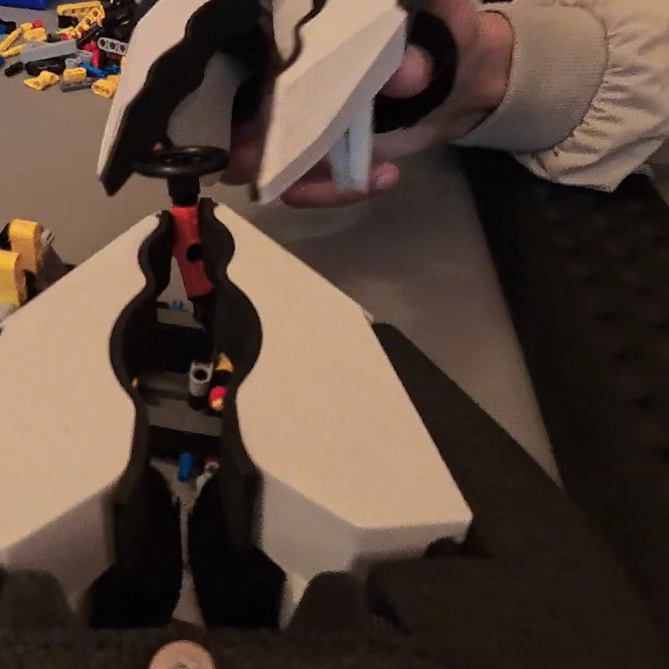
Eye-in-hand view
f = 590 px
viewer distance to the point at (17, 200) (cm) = 26.7
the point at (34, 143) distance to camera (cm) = 30.1
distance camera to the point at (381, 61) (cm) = 14.7
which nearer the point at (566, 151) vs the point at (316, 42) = point at (316, 42)
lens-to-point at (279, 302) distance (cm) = 10.1
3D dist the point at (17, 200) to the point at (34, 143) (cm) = 5.5
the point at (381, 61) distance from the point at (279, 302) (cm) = 8.0
